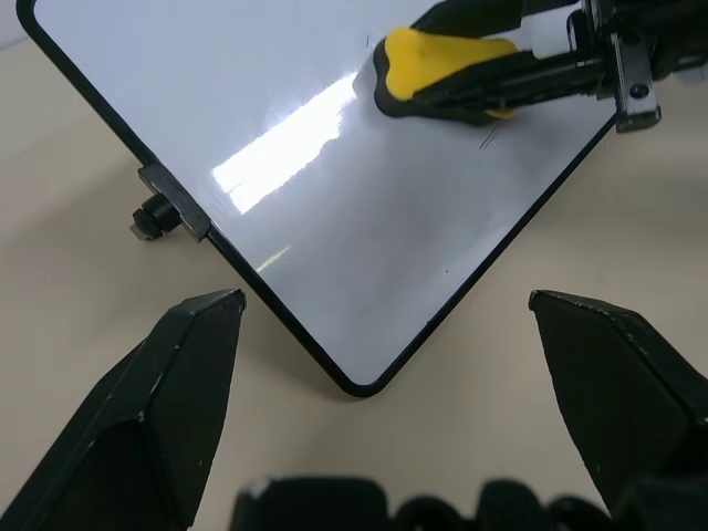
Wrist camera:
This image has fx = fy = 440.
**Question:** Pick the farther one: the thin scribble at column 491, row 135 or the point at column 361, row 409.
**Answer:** thin scribble at column 491, row 135

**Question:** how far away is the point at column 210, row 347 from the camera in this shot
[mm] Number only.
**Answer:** 80

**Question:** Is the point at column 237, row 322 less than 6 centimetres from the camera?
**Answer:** no

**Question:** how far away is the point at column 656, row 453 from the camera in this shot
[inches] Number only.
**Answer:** 2.5

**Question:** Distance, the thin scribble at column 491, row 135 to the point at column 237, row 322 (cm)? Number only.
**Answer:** 15.8

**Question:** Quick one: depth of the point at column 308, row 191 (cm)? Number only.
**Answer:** 15.7

